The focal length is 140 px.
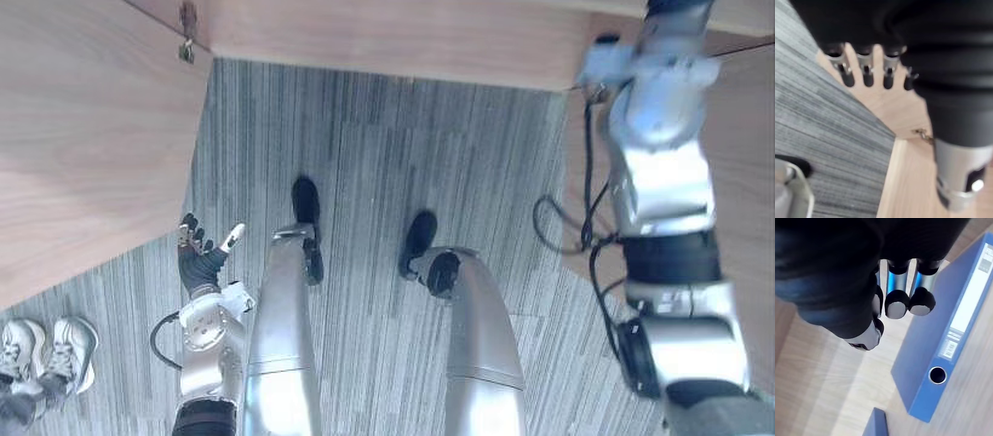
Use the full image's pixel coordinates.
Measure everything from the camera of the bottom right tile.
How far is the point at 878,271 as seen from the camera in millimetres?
101

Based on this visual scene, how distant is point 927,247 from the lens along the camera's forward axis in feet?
0.263

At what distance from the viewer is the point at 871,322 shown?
0.291 feet

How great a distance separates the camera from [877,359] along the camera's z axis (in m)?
0.416

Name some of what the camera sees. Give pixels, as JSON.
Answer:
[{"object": "blue folder", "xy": [945, 332]}]

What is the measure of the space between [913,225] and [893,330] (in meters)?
0.363

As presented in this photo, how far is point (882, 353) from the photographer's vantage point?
0.418 m

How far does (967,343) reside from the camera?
20.2 cm

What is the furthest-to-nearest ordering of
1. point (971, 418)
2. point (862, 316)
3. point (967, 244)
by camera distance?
1. point (967, 244)
2. point (971, 418)
3. point (862, 316)

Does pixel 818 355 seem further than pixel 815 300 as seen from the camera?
Yes

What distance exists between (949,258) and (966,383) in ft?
0.973

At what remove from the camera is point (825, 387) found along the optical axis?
0.404m

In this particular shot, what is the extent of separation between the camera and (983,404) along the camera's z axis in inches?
5.78

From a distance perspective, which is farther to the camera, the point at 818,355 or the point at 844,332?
the point at 818,355

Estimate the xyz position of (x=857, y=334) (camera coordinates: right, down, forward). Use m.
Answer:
(-0.016, 0.004, 0.079)

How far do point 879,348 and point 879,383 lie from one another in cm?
11.0

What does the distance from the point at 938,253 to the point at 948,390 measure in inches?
7.35

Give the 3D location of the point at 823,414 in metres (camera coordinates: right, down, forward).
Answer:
(-0.187, 0.273, 0.401)
